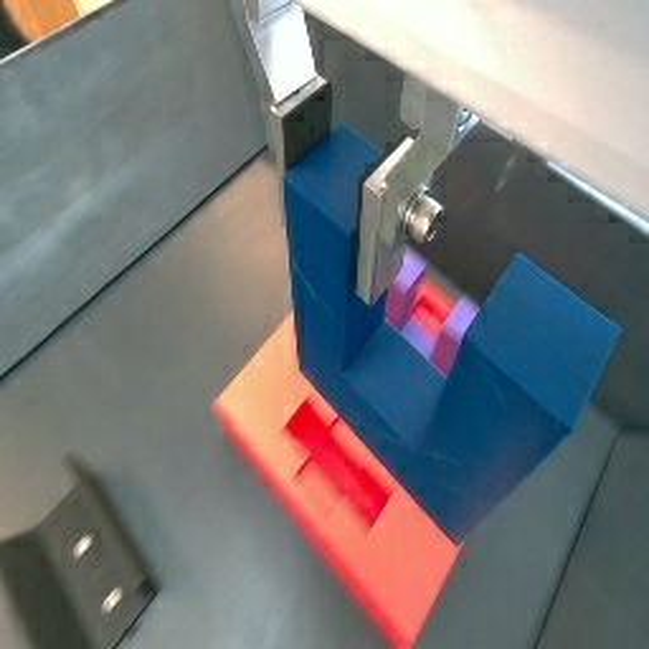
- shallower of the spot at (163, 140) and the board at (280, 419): board at (280, 419)
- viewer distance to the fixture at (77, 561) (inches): 14.4
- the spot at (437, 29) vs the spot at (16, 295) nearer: spot at (437, 29)
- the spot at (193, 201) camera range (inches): 21.8
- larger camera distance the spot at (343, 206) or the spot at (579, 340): spot at (343, 206)
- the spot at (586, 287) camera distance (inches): 15.1
